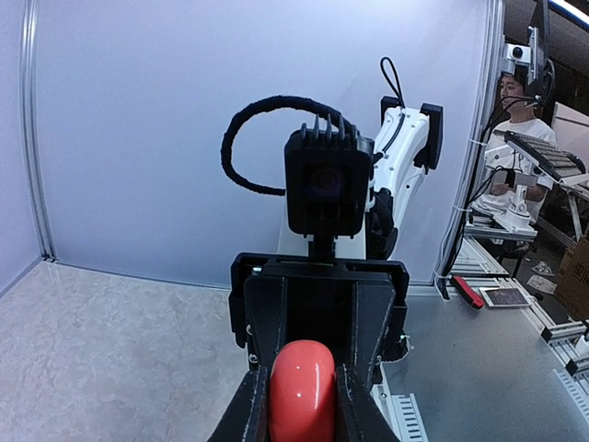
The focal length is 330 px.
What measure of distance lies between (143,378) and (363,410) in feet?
1.556

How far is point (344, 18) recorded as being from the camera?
527 millimetres

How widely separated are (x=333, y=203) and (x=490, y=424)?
1.620ft

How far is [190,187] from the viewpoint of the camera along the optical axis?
2.154 feet

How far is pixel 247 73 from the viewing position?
56.9cm

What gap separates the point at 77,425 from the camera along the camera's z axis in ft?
1.028

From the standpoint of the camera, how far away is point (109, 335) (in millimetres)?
486

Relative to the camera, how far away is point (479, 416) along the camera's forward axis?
0.392 m

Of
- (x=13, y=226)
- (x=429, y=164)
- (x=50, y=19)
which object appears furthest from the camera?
(x=13, y=226)

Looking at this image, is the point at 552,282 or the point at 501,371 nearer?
the point at 501,371

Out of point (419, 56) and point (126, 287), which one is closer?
point (419, 56)

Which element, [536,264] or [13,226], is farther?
[536,264]

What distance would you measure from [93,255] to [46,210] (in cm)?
17.9

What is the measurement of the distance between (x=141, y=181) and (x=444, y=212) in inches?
26.61

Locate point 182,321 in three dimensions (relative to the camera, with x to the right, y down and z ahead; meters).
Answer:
(-0.208, 0.185, 0.558)

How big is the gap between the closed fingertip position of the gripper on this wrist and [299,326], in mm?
76

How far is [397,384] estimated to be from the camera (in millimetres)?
464

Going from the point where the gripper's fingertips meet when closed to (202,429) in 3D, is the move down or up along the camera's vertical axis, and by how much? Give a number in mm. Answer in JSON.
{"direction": "down", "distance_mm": 228}

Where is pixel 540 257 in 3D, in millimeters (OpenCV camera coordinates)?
(2638, 384, 2798)

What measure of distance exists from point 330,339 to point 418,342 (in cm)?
47.6

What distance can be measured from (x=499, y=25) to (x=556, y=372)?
72.4 cm

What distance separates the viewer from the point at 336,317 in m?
0.168

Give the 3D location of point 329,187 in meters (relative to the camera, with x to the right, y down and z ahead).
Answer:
(0.014, -0.014, 0.135)

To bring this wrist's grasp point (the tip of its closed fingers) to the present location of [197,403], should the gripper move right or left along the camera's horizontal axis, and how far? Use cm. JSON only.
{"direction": "left", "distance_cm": 14.1}

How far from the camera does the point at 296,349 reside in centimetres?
9.1

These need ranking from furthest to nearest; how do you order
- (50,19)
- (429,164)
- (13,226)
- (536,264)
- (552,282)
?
1. (536,264)
2. (552,282)
3. (13,226)
4. (50,19)
5. (429,164)

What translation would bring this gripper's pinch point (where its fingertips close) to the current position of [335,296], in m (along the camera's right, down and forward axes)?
(0.019, -0.012, 0.070)
